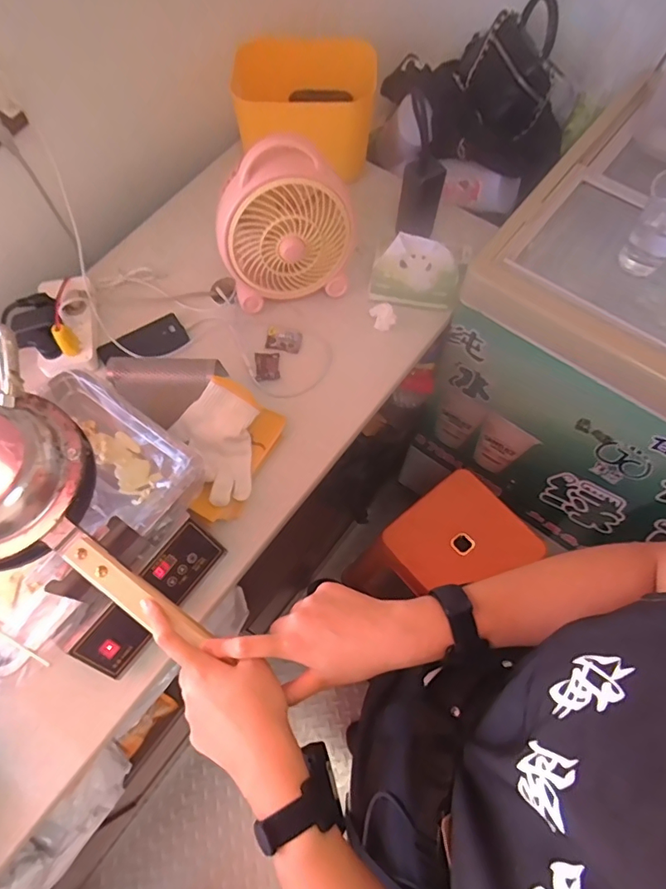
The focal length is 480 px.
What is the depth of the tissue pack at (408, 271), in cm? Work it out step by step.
Edges: (369, 278), (459, 278)
True span ≈ 15.1 cm
Span in the image = 459 - 369 = 90 px
Depth = focal length * true span / span in the image = 480 * 15.1 / 90 = 80.5 cm
